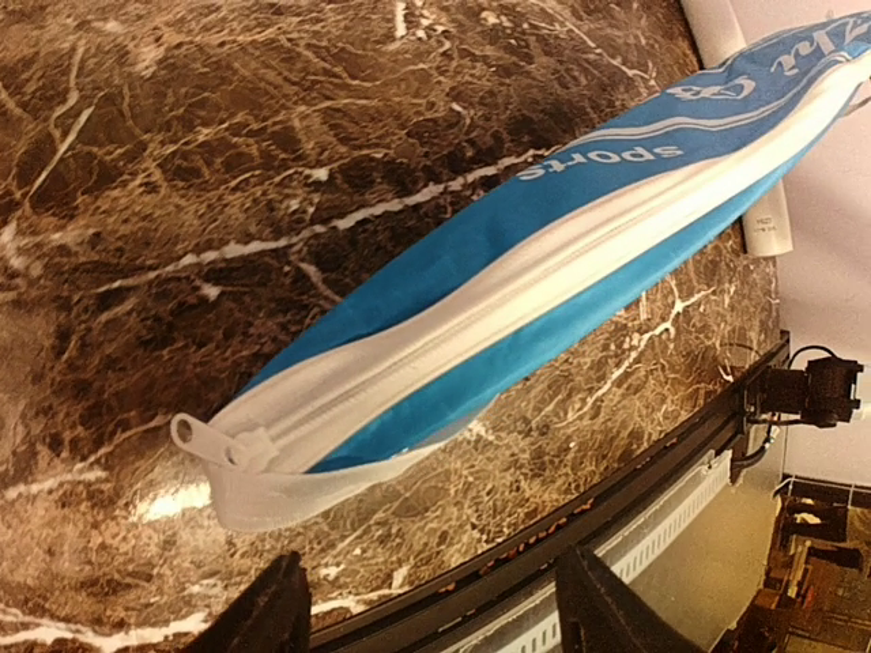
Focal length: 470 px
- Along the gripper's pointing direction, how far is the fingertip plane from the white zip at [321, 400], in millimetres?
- 42 millimetres forward.
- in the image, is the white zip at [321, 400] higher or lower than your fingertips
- The white zip at [321, 400] is higher in the image.
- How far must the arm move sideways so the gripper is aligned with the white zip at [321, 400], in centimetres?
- Roughly 3.0 centimetres to the left.
